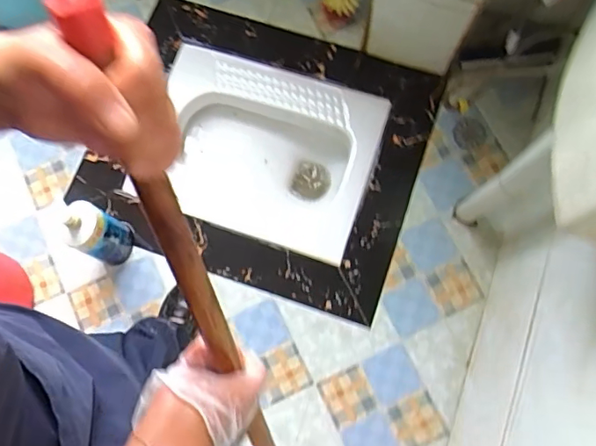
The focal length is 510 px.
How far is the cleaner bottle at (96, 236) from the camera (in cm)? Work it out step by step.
Opposite edges: (61, 214), (132, 250)
True size ≈ 16.6 cm
Size in pixels = √((132 − 61)² + (250 − 214)²) = 80 px
Depth = focal length × true size / size in pixels = 510 × 16.6 / 80 = 105.8 cm
